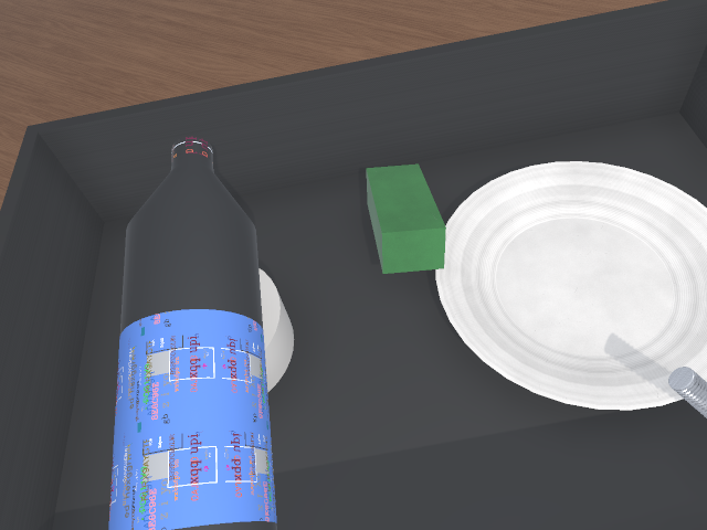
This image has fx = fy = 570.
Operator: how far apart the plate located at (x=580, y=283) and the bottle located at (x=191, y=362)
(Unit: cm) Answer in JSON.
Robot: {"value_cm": 30.8}
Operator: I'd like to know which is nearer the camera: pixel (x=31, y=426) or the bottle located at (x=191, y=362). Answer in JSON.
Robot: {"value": "bottle located at (x=191, y=362)"}
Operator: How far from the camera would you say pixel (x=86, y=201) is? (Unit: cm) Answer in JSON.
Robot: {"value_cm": 54.5}
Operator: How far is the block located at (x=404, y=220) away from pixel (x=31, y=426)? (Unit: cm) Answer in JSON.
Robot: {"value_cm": 30.3}
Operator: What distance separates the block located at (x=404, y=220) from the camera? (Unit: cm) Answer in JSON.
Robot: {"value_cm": 43.4}
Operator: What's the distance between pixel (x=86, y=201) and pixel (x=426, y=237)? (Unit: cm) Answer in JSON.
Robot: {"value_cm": 33.2}
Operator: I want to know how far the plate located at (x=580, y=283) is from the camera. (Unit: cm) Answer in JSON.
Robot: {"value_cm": 45.8}
